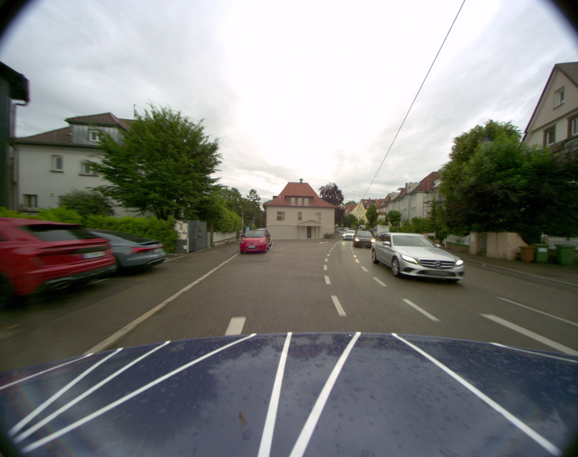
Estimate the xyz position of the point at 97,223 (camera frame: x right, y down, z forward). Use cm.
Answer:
(-972, -39, 1025)

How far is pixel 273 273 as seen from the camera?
25.2ft

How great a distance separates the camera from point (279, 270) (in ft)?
26.5

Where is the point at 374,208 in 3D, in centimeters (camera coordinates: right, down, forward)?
(3271, -883, 7892)

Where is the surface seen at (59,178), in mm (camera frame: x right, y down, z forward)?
(-17851, -4006, 15702)

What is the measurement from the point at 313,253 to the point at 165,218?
31.1ft

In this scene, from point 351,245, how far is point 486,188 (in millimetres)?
9282

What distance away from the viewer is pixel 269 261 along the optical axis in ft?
34.6

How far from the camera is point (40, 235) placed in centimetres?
398

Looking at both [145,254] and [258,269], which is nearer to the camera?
[145,254]

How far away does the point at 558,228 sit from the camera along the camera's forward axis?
11.7 metres

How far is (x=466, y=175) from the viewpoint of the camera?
47.8 ft

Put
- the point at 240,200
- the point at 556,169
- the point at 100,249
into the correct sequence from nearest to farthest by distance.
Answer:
the point at 100,249 < the point at 556,169 < the point at 240,200

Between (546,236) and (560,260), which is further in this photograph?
(546,236)

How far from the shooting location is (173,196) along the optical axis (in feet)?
43.0

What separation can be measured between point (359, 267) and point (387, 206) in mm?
75093

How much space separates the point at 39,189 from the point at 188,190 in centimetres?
1333

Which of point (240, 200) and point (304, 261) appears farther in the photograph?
point (240, 200)

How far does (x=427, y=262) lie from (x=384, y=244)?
242cm

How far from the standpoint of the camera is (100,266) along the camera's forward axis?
464cm

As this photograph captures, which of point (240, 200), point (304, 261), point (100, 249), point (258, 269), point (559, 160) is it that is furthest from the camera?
point (240, 200)

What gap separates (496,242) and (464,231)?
3.71 m

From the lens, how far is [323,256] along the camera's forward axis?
11.4m
